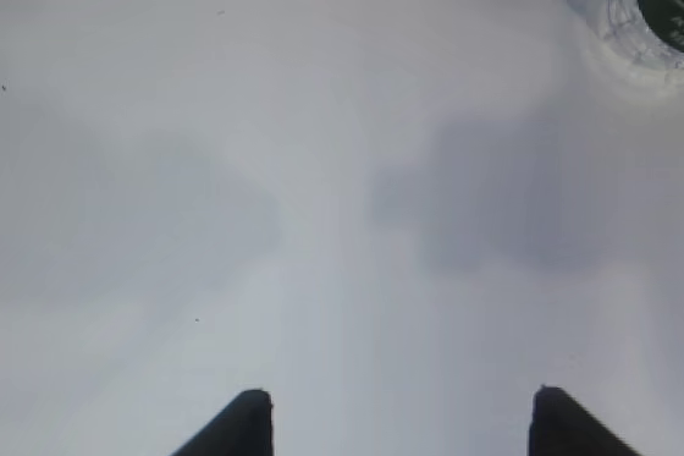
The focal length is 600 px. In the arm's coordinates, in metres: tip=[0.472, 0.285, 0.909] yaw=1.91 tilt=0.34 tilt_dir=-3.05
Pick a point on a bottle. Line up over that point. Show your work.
Bottle: at (657, 33)
Spot straight below the gripper: (370, 335)
Gap right in the picture ≈ 0.105 m
Gap up in the picture ≈ 0.119 m
Picture right, in the arm's axes = (cos(yaw), sin(yaw)) = (cos(1.91), sin(1.91)) = (-0.333, 0.943)
Picture up, in the arm's axes = (-sin(yaw), cos(yaw)) = (-0.943, -0.333)
Move = gap right × picture right + gap up × picture up = 0.105 × (-0.333, 0.943) + 0.119 × (-0.943, -0.333) = (-0.147, 0.059) m
Target = tip + move = (0.472, 0.285) + (-0.147, 0.059) = (0.325, 0.344) m
Distance to move = √((-0.147)² + 0.059²) = 0.158 m
Lined up before moving (within 0.02 m)? 0.158 ≥ 0.02, so no
